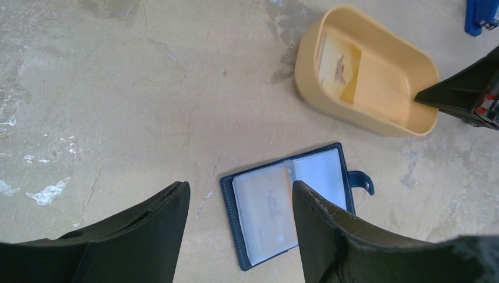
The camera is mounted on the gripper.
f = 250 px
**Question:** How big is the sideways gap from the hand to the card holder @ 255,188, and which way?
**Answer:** Right 1.0cm.

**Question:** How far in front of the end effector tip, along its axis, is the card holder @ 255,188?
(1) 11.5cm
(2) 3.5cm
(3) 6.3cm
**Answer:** 3

